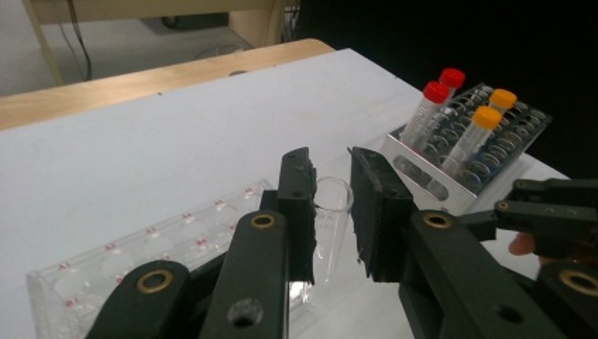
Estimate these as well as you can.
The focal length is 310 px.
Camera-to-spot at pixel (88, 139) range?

I'd estimate 33.8 cm.

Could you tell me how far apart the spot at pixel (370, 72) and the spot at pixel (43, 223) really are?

Looks like 52.5 cm.

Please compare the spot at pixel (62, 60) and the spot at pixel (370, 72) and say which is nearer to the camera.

The spot at pixel (370, 72), it seems.

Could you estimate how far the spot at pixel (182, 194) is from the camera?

About 30.7 cm from the camera.

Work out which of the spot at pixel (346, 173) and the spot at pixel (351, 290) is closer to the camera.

The nearer one is the spot at pixel (351, 290).

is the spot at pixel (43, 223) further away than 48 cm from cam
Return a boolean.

False

